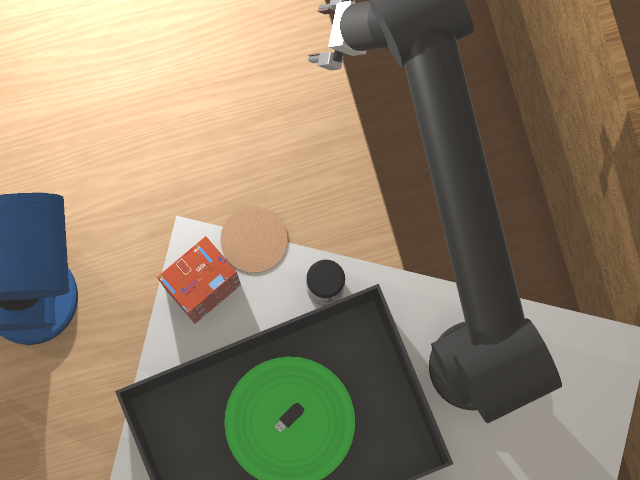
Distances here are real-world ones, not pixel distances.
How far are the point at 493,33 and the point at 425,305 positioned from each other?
41.70 inches

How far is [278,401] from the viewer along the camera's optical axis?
121.26 inches

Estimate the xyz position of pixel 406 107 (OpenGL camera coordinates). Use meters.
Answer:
(0.159, 0.243, -4.019)

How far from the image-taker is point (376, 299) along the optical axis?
3.040m

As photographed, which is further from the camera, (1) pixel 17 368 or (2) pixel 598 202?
(2) pixel 598 202

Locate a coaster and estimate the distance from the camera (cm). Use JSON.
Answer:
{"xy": [253, 239], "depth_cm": 311.1}

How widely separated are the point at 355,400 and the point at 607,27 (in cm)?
62.6

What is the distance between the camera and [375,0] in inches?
110.12

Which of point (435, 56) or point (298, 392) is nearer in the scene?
point (435, 56)

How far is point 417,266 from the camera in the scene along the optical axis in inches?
156.82

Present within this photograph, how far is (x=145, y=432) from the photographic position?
3.079m

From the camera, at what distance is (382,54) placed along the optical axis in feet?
13.226

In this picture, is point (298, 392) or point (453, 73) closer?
point (453, 73)

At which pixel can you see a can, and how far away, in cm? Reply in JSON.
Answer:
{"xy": [325, 282], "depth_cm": 297.3}

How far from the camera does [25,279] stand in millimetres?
2500

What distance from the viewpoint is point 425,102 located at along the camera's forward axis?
2.761 metres

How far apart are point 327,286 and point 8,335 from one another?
0.460m

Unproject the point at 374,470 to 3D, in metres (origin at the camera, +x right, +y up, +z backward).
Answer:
(0.076, -0.323, -3.072)

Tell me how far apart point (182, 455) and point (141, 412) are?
84 millimetres
